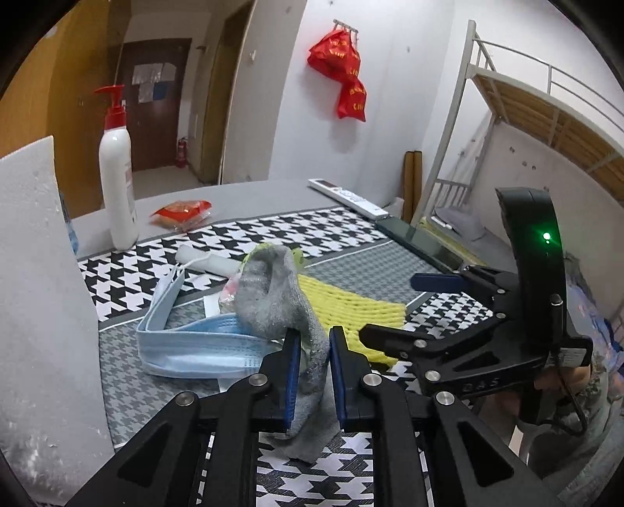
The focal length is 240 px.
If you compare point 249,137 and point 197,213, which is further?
point 249,137

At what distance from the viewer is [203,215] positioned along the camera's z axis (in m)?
0.300

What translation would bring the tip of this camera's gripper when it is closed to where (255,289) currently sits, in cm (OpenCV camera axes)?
(-3.8, -2.3, 2.4)

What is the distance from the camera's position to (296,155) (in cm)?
132.1

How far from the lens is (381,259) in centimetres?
32.4

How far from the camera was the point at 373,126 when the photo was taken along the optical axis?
4.958 feet

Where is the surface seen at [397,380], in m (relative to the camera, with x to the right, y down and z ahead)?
(0.069, 0.089, 0.175)

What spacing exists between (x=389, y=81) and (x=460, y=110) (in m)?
0.825

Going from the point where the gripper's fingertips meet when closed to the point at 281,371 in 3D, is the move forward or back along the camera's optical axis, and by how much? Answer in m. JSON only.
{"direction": "back", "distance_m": 0.046}

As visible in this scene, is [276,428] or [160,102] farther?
[160,102]

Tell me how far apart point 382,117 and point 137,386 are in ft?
6.482

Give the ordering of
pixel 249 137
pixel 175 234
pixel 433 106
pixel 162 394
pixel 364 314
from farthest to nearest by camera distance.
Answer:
pixel 433 106 > pixel 249 137 > pixel 175 234 > pixel 364 314 > pixel 162 394

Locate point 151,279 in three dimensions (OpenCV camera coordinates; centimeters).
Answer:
(-16.6, 0.8, 20.6)

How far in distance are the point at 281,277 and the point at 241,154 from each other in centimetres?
168.2

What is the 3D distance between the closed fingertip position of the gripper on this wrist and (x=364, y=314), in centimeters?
9.2

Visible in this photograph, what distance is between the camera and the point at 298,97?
107.0 centimetres

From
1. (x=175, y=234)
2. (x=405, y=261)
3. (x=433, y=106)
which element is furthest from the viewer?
(x=433, y=106)

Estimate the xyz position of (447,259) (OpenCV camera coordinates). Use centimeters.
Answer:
(21.8, -2.0, 35.0)

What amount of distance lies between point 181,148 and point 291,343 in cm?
371.4

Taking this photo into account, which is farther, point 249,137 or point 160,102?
point 160,102

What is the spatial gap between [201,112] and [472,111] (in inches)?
112.72

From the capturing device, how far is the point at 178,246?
25.8cm

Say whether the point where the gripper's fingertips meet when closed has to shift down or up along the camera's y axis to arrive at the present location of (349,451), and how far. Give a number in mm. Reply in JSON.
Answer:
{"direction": "down", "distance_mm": 83}

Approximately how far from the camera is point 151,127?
235.5 centimetres

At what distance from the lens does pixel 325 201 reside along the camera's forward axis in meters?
0.463

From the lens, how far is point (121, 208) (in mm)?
200

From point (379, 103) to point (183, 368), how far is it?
6.254ft
